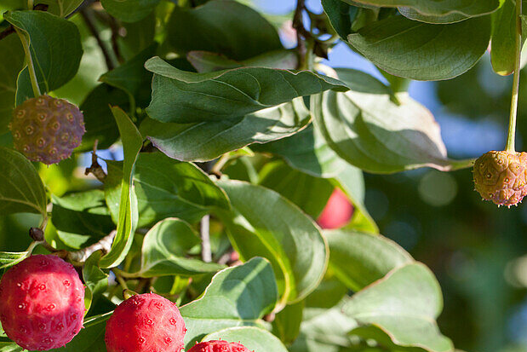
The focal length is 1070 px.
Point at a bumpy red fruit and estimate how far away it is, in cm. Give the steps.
Position in the image: (41, 303)
Opposite edges: (38, 351), (43, 255)
Size in pixels = √((43 − 38)² + (351 − 255)²) = 96 px
True size ≈ 2.3 cm
Depth = focal length × true size ÷ size in pixels = 1070 × 2.3 ÷ 96 = 25.6 cm
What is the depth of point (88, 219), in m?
0.316
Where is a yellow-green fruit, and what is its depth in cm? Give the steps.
Position in the image: (47, 129)
Opposite edges: (10, 129), (84, 129)
Size in pixels = 84 − 10 = 74 px
True size ≈ 1.9 cm
Depth = focal length × true size ÷ size in pixels = 1070 × 1.9 ÷ 74 = 27.5 cm
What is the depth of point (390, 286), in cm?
35.0
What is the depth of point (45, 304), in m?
0.254
